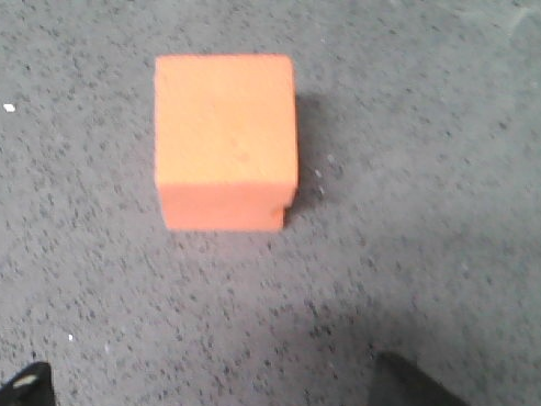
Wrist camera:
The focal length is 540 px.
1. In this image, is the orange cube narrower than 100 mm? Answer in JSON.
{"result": true}
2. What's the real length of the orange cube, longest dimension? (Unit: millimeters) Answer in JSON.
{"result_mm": 80}
